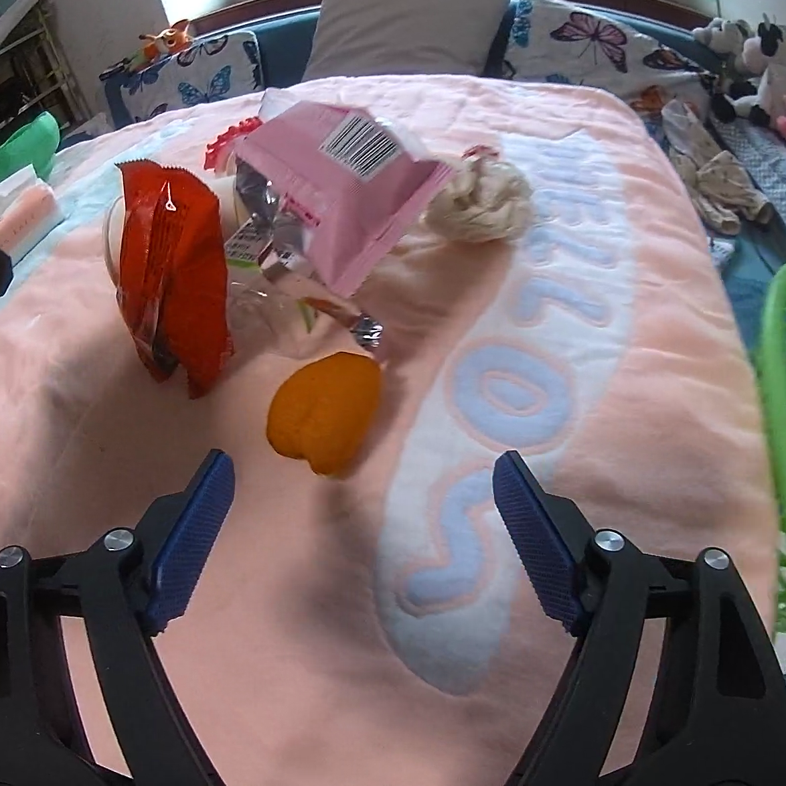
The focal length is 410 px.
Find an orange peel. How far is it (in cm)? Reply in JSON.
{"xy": [327, 411], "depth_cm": 15.3}
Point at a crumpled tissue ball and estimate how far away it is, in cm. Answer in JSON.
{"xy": [481, 203], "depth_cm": 20.6}
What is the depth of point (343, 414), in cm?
15.4
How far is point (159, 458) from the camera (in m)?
0.175
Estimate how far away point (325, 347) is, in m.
0.199
